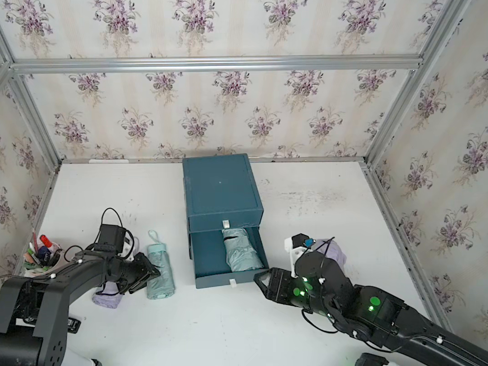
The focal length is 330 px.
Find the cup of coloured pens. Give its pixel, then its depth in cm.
(40, 250), 87.9 cm
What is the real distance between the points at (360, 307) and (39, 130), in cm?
107.8
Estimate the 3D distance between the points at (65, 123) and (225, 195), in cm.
65.8
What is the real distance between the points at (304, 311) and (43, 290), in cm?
46.9
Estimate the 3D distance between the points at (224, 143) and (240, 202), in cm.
45.3
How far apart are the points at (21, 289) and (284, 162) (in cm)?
100.1
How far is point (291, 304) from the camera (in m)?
0.670
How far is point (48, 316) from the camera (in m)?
0.455
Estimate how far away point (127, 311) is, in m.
1.007
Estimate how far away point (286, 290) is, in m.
0.660
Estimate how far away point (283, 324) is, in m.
0.855
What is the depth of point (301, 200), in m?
1.119
